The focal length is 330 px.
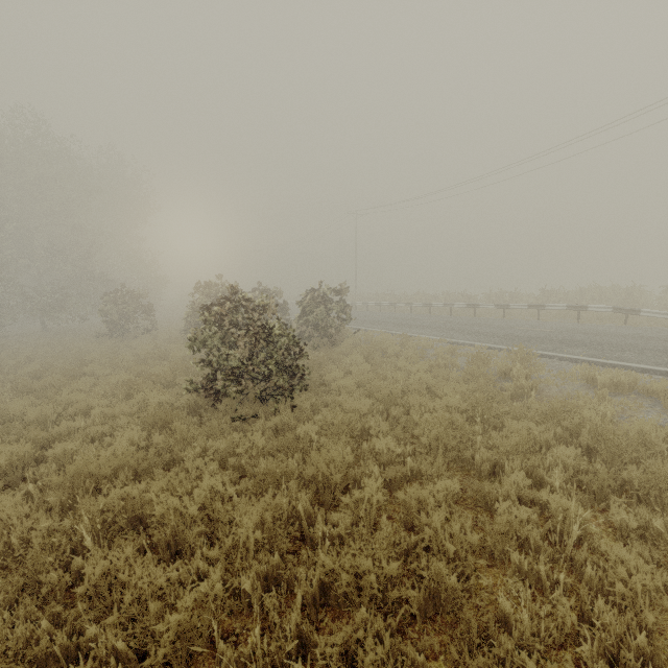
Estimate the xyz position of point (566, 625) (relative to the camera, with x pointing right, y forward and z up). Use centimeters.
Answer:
(195, 280, -245)

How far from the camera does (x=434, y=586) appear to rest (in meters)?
2.96

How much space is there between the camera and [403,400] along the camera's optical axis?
7.70 metres

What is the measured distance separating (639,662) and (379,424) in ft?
14.6

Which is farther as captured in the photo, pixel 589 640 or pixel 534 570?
pixel 534 570

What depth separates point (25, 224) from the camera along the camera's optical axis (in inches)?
1024

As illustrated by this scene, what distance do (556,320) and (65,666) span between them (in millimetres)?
21210

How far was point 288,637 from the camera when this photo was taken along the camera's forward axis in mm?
2539

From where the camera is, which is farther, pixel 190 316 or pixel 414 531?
pixel 190 316

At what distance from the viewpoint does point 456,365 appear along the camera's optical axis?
406 inches

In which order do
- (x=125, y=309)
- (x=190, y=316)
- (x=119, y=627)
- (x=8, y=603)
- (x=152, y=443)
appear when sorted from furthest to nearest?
(x=125, y=309) > (x=190, y=316) > (x=152, y=443) > (x=8, y=603) > (x=119, y=627)

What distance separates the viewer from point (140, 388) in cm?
916

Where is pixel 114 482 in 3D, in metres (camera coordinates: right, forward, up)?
(-3.12, 4.74, -2.11)

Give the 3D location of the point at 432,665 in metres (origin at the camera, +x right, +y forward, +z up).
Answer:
(0.76, 2.58, -2.56)

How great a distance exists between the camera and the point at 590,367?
8.99m

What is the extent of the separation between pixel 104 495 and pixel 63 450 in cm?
170

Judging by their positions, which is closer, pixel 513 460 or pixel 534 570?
pixel 534 570

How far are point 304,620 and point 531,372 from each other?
758 centimetres

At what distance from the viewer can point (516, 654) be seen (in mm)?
2404

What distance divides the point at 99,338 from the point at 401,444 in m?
22.9

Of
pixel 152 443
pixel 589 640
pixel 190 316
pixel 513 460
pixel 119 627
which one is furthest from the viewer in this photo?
pixel 190 316
